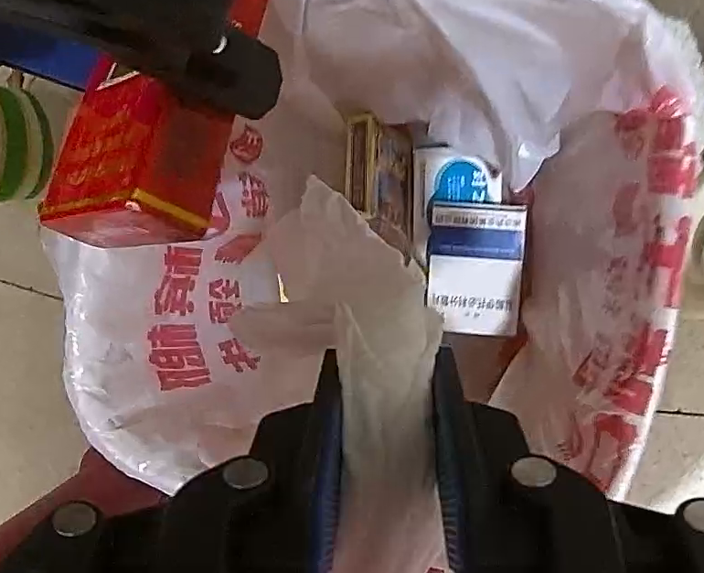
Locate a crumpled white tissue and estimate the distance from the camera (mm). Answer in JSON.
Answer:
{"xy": [363, 303], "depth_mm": 117}

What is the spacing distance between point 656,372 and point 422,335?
4.09 inches

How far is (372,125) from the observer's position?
1.116 ft

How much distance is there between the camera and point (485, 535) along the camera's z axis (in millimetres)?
71

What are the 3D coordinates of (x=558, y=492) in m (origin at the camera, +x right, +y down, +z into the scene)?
(0.028, 0.030, 0.072)

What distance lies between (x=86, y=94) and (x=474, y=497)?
5.60 inches

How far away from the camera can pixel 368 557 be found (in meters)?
0.101

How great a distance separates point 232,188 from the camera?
0.926ft

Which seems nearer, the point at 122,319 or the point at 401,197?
the point at 122,319

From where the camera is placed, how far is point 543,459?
79 millimetres

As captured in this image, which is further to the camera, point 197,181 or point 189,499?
point 197,181

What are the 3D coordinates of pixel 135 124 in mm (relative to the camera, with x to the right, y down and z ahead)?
(-50, -36, 119)

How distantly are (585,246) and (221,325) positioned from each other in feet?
0.621

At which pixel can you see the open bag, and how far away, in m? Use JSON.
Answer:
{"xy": [571, 81], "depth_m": 0.208}

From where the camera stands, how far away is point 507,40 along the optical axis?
0.200m

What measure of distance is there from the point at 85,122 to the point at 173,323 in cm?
14.5

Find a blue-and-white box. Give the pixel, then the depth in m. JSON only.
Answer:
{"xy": [472, 275], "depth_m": 0.336}

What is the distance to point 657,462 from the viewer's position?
1.211 ft

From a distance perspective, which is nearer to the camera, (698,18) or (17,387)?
(698,18)

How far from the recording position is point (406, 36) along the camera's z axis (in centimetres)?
22.4
